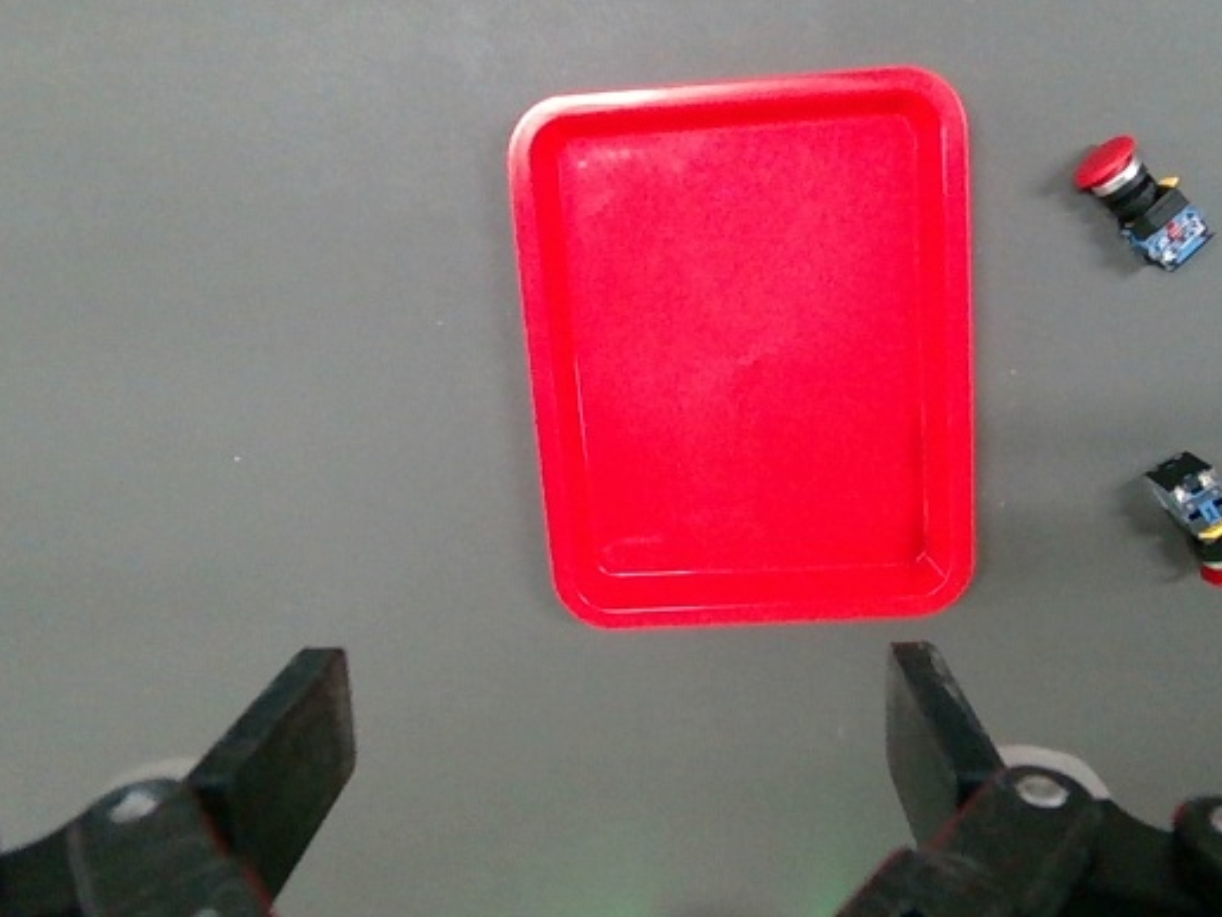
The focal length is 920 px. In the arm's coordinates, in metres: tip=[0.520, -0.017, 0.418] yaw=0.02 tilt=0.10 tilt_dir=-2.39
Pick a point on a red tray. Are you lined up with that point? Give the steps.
Red tray: at (742, 349)
Spot straight below the gripper: (711, 355)
Offset right in the picture ~ 0.019 m
Offset up in the picture ~ 0.004 m
Picture right, in the arm's axes = (cos(yaw), sin(yaw)) = (cos(0.02), sin(0.02)) = (1.000, 0.020)
Picture up, in the arm's axes = (-sin(yaw), cos(yaw)) = (-0.020, 1.000)
Move = offset right * picture right + offset up * picture up = 0.019 * (1.000, 0.020) + 0.004 * (-0.020, 1.000) = (0.019, 0.004) m
Goal = tip + move = (0.520, -0.017) + (0.019, 0.004) = (0.539, -0.013) m
Length of the move = sqrt(0.019**2 + 0.004**2) = 0.019 m
Lined up (within 0.02 m)? 0.019 < 0.02, so yes
